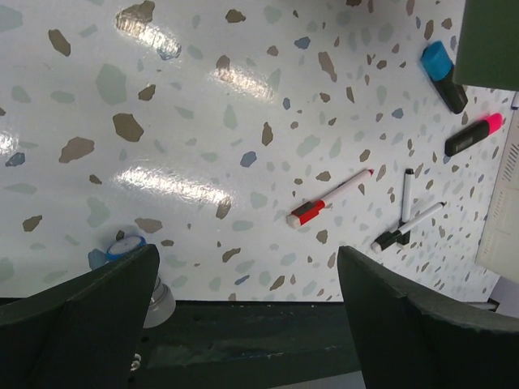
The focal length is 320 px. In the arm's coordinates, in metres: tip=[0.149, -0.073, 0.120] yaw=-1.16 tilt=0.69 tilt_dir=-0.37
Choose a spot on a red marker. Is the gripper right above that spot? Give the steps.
Red marker: pixel (302, 215)
Spot straight below the gripper: (176, 182)
Gap right in the picture: about 0.112 m
Gap up in the picture: about -0.048 m
Picture right, in the arm's axes = (cos(yaw), sin(yaw)) = (cos(-1.16), sin(-1.16)) = (0.399, -0.917)
Picture up, in the arm's axes = (-sin(yaw), cos(yaw)) = (0.917, 0.399)
Move = gap right * picture right + gap up * picture up = 0.112 * (0.399, -0.917) + (-0.048) * (0.917, 0.399) = (0.001, -0.122) m
Goal = tip + move = (0.149, -0.073) + (0.001, -0.122) = (0.150, -0.195) m
Length of the move = sqrt(0.001^2 + (-0.122)^2) = 0.122 m
Lined up (within 0.02 m)? 0.122 >= 0.02, so no
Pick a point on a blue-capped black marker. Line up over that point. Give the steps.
Blue-capped black marker: pixel (436, 62)
Spot straight below the gripper: (176, 182)
Gap right in the picture: about 0.276 m
Gap up in the picture: about 0.091 m
Picture right, in the arm's axes = (cos(yaw), sin(yaw)) = (cos(-1.16), sin(-1.16)) = (0.399, -0.917)
Picture up, in the arm's axes = (-sin(yaw), cos(yaw)) = (0.917, 0.399)
Move = gap right * picture right + gap up * picture up = 0.276 * (0.399, -0.917) + 0.091 * (0.917, 0.399) = (0.194, -0.217) m
Goal = tip + move = (0.149, -0.073) + (0.194, -0.217) = (0.343, -0.290) m
Length of the move = sqrt(0.194^2 + (-0.217)^2) = 0.291 m
Lined up before the move (within 0.02 m)? 0.291 >= 0.02, so no
